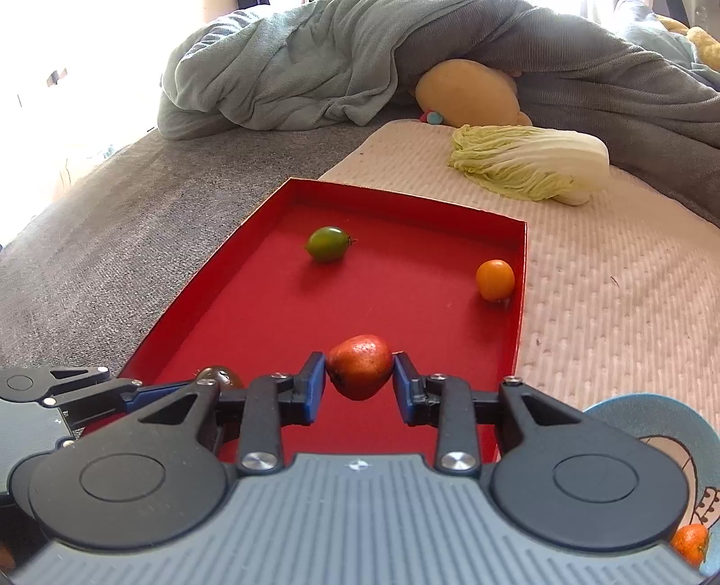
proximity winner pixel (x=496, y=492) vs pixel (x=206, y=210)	Pixel (x=496, y=492)
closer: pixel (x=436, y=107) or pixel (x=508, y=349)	Pixel (x=508, y=349)
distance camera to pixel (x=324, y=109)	53 cm
